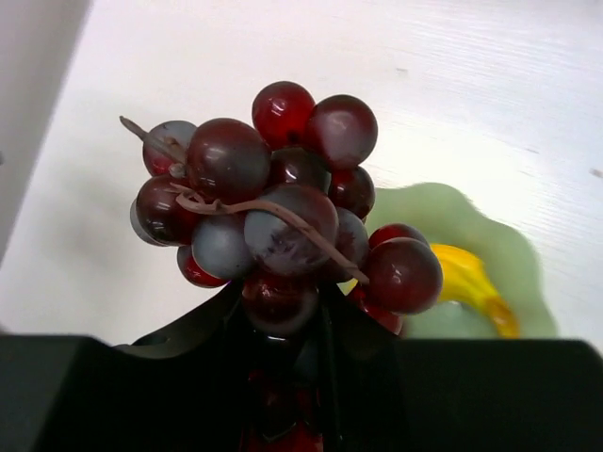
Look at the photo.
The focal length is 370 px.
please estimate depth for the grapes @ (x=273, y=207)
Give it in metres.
About 0.097 metres

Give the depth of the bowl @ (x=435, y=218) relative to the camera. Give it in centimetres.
About 35.2 centimetres

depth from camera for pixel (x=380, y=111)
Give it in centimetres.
About 37.8 centimetres

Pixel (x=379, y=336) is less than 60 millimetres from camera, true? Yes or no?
No

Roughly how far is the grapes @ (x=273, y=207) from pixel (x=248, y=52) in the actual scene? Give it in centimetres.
About 40.2 centimetres

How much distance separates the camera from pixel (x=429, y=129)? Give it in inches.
About 14.2 inches

